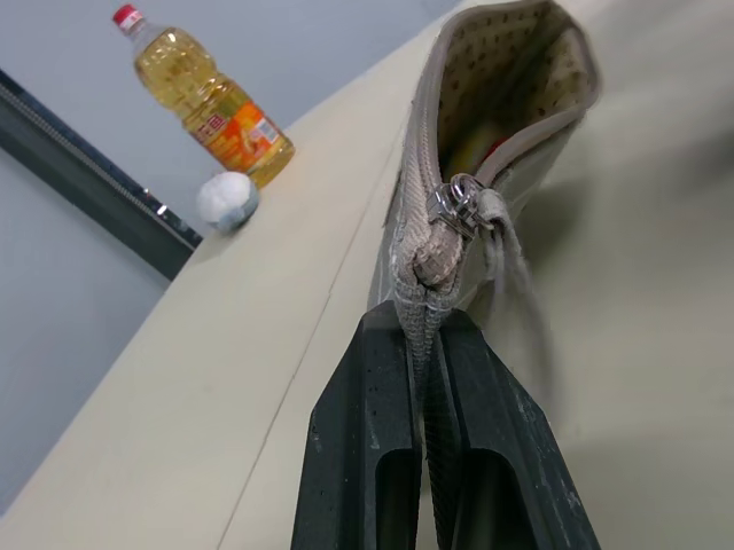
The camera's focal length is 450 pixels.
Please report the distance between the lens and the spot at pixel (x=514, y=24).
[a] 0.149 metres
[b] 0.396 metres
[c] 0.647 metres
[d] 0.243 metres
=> [a] 0.149 metres
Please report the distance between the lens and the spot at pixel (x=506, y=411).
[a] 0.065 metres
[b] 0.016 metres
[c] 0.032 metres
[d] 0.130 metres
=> [a] 0.065 metres
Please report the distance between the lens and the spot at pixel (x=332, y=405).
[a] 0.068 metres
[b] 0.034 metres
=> [a] 0.068 metres
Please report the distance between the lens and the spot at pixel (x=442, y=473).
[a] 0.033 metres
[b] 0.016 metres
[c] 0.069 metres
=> [c] 0.069 metres
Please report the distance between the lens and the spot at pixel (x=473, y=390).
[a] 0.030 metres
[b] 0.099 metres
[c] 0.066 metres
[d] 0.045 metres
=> [c] 0.066 metres
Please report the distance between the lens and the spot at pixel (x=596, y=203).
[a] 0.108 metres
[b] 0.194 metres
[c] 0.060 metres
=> [b] 0.194 metres
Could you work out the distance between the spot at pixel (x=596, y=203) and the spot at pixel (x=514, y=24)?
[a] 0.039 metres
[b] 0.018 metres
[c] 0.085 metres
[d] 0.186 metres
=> [c] 0.085 metres
